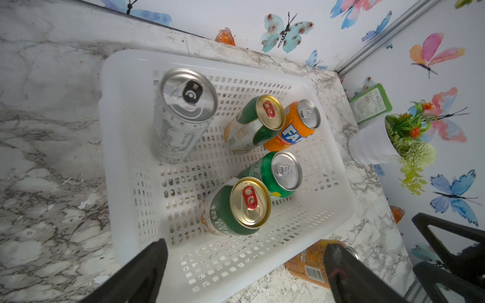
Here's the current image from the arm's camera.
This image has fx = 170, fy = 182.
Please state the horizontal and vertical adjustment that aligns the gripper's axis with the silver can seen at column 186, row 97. Left by 5.4 cm, then up by 6.2 cm
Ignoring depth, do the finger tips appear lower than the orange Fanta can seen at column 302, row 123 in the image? Yes
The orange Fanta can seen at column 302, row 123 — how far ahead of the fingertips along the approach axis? Approx. 21.0 cm
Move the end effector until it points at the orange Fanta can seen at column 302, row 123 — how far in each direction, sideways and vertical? Right by 9.5 cm, then up by 0.4 cm
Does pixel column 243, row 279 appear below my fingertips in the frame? Yes
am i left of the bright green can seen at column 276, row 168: Yes
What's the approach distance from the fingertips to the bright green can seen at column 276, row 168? Approx. 13.2 cm
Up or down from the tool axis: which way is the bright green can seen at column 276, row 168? Down
